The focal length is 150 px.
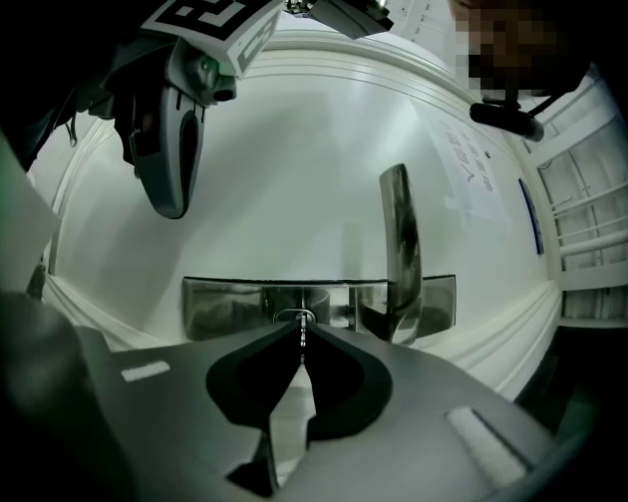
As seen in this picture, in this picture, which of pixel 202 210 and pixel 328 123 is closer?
pixel 202 210

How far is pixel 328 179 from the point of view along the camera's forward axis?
17.8cm

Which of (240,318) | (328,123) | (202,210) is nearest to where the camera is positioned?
(240,318)

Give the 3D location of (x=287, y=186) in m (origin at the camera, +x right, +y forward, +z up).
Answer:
(-0.032, 0.174, 0.079)

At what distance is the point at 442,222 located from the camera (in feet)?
0.59

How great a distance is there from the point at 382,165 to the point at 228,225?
220 millimetres

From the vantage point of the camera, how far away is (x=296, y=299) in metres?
0.15

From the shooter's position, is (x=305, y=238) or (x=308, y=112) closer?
(x=305, y=238)

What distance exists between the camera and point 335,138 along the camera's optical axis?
190mm

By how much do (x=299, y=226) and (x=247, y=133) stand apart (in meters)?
0.18

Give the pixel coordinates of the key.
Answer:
[303, 342]

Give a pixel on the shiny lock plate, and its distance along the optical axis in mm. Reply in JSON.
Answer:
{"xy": [227, 308], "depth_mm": 140}

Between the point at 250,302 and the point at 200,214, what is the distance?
0.13 m

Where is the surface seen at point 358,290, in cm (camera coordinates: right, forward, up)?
(4.6, 15.1, -4.1)

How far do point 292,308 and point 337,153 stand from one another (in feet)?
0.67

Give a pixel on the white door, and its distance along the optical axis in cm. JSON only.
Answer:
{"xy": [292, 166], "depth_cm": 17.8}

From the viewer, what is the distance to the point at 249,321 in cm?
14.0

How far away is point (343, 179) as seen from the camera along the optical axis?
0.588ft

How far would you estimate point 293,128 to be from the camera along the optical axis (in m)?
0.19

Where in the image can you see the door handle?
(401, 246)

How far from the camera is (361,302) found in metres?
0.15
